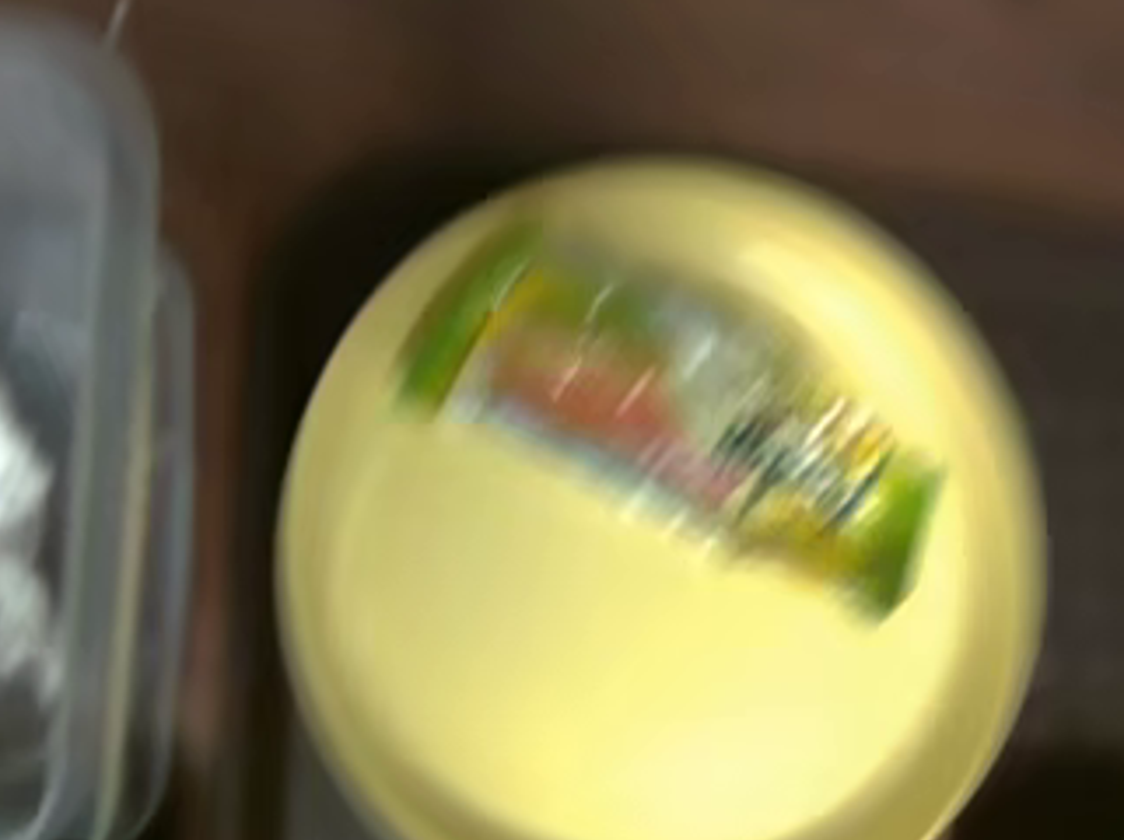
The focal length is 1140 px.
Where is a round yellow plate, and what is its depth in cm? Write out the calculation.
Location: (649, 743)
Edge pixels: (278, 558), (1038, 558)
Size in pixels = 1038 - 278 = 760 px
Real size ≈ 18.7 cm
Depth = focal length * real size / size in pixels = 1140 * 18.7 / 760 = 28.1 cm
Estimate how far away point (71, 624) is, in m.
0.160
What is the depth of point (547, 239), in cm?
27.6
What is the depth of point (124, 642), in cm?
16.2
